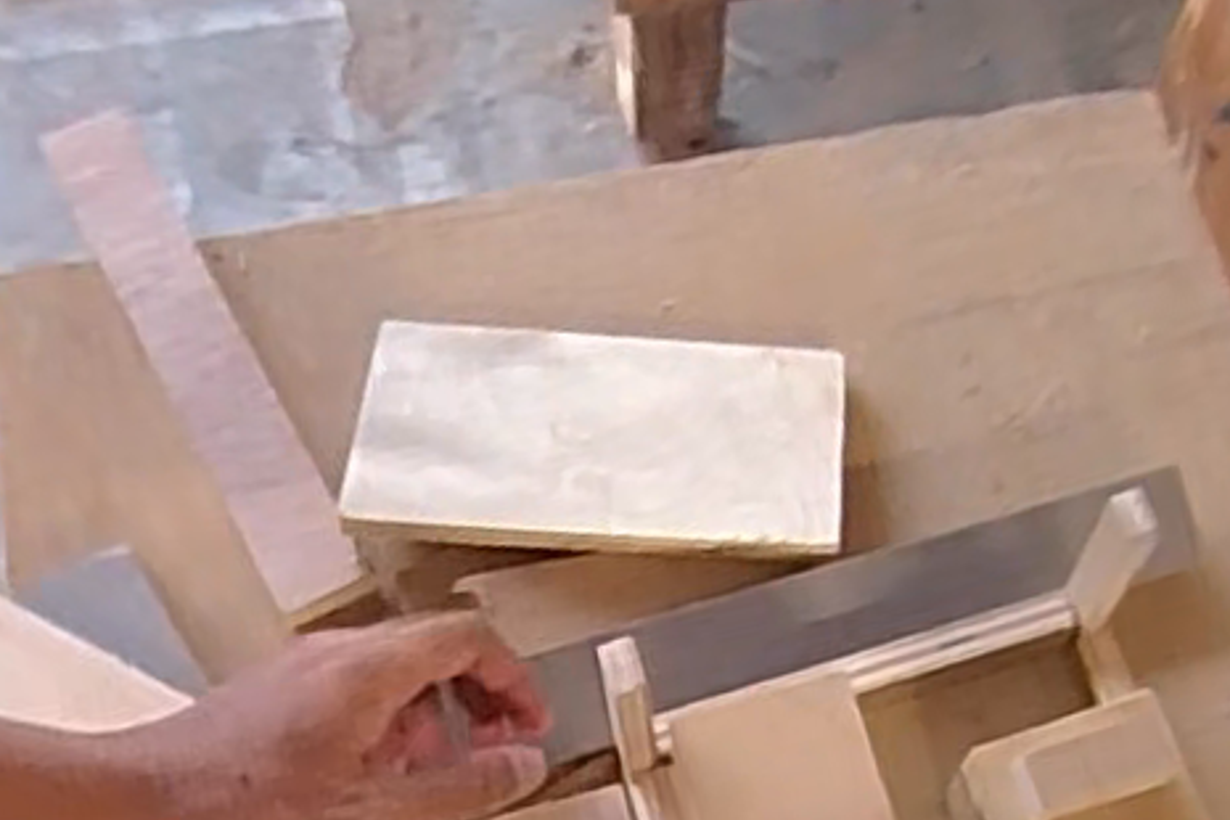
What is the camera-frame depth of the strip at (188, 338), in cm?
68.1
